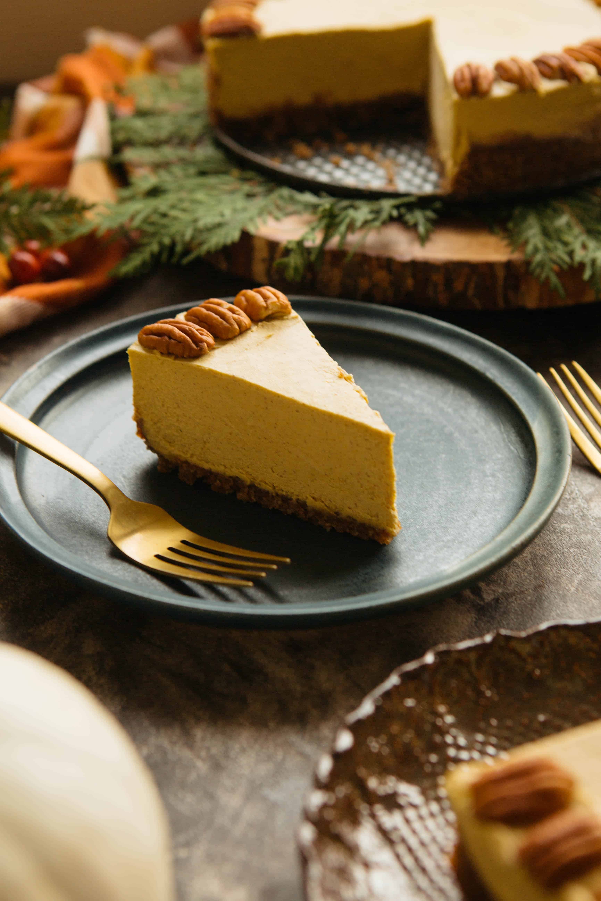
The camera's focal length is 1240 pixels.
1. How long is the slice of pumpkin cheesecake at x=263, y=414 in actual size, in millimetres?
Lengthwise, the slice of pumpkin cheesecake at x=263, y=414 comes in at around 123 mm.
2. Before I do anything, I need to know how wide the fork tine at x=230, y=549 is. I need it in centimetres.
Width-wise, the fork tine at x=230, y=549 comes in at 0.3 cm.
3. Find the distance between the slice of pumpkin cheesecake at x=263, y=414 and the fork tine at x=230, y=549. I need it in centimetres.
The distance separating the slice of pumpkin cheesecake at x=263, y=414 and the fork tine at x=230, y=549 is roughly 5.7 cm.
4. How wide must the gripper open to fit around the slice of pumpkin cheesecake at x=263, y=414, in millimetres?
The span of the slice of pumpkin cheesecake at x=263, y=414 from edge to edge is 69 mm.
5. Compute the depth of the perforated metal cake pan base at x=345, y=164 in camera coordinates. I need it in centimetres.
The perforated metal cake pan base at x=345, y=164 lies at roughly 67.2 cm from the camera.
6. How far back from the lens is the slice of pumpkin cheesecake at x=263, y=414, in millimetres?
The slice of pumpkin cheesecake at x=263, y=414 sits 471 mm from the camera.
